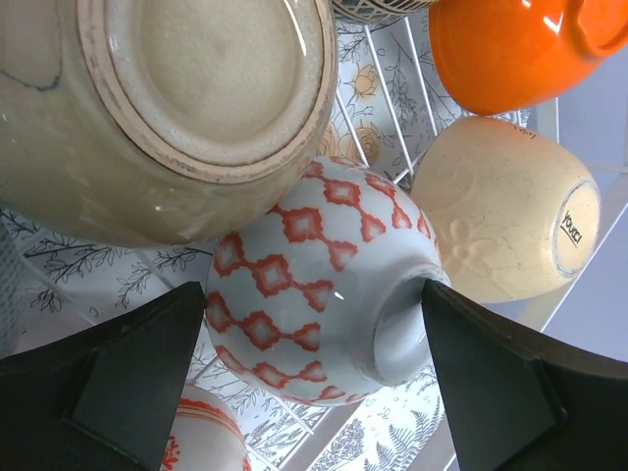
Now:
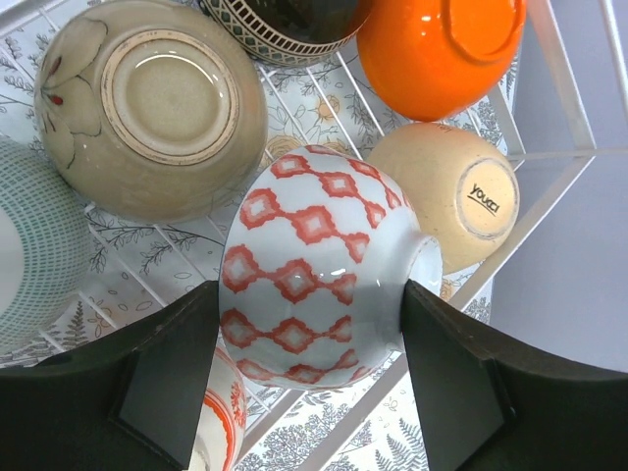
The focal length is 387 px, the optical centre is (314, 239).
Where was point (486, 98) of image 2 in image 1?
hidden
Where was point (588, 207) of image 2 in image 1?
hidden
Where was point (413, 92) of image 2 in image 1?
[509, 86]
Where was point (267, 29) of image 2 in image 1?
out of view
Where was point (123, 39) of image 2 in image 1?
out of view
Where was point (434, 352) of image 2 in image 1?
on the gripper
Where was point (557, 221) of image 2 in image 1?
hidden
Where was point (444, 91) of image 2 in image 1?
[544, 89]
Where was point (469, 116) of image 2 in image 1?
hidden
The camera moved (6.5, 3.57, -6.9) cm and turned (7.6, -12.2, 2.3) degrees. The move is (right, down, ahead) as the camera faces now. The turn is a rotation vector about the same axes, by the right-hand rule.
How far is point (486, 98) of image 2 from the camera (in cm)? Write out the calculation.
Match in image 1: hidden, so can't triangulate
Depth by eye ≈ 37.1 cm
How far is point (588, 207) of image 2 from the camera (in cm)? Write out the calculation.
Match in image 1: hidden, so can't triangulate
Depth by eye ≈ 36.4 cm
